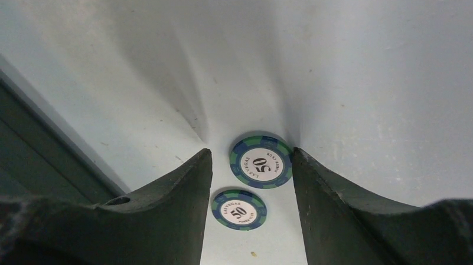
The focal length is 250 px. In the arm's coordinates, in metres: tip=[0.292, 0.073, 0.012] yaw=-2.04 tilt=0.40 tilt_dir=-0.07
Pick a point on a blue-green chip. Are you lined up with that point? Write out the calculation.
Blue-green chip: at (261, 153)
Going straight down, the gripper lands at: (252, 151)
Error right in the image: about 0.006 m
Error up in the image: about 0.000 m
Image right, in the arm's axes = (cos(yaw), sin(yaw)) = (cos(-2.04), sin(-2.04)) = (-0.452, -0.892)
Image up, in the arm's axes = (-sin(yaw), cos(yaw)) = (0.892, -0.452)
Move = error right * image right + error up * image up = 0.006 * (-0.452, -0.892) + 0.000 * (0.892, -0.452) = (-0.003, -0.005) m
Goal = tip + move = (0.292, 0.073) + (-0.003, -0.005) = (0.289, 0.068) m
Distance to move = sqrt((-0.003)^2 + (-0.005)^2) = 0.006 m
Lined up (within 0.02 m)? 0.006 < 0.02, so yes
